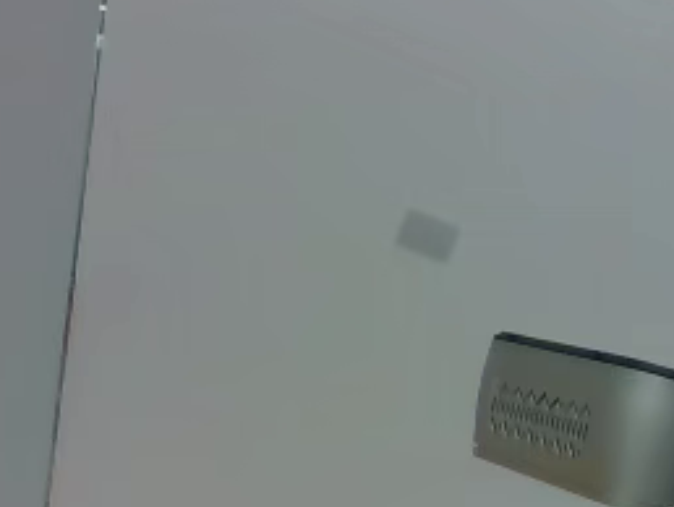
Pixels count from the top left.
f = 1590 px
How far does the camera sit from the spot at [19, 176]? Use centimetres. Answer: 81.9
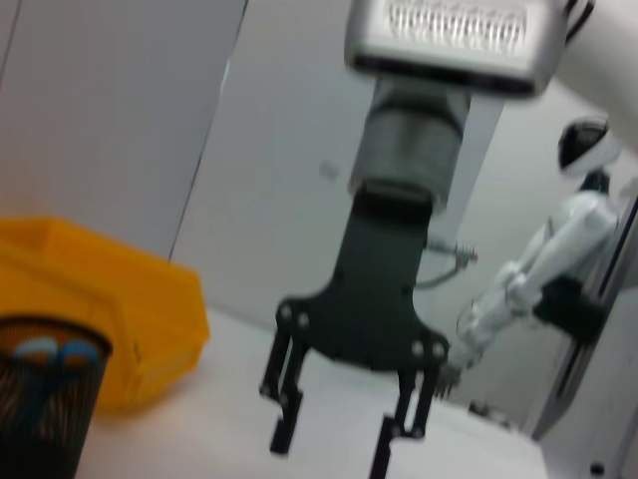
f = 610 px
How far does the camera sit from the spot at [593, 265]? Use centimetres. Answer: 195.8
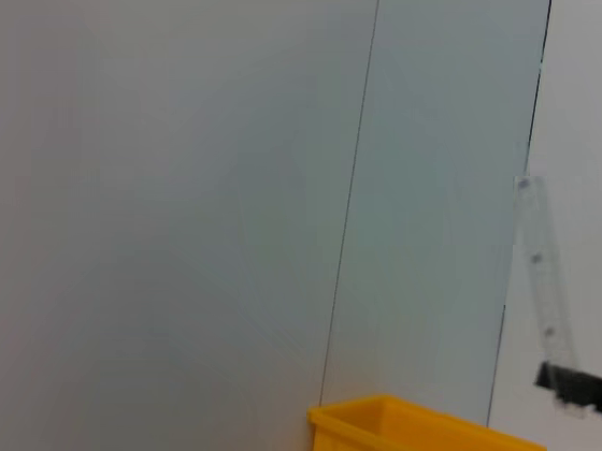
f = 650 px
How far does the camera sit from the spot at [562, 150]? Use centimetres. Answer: 91.4
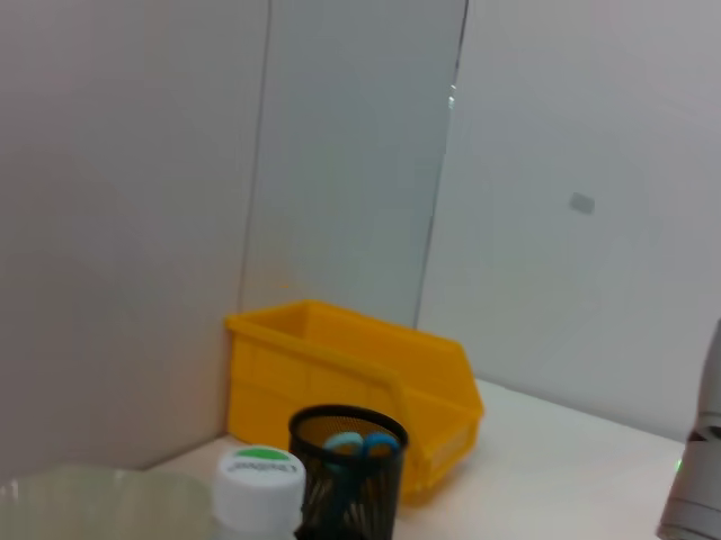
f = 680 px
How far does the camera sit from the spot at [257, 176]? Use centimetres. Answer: 63.1
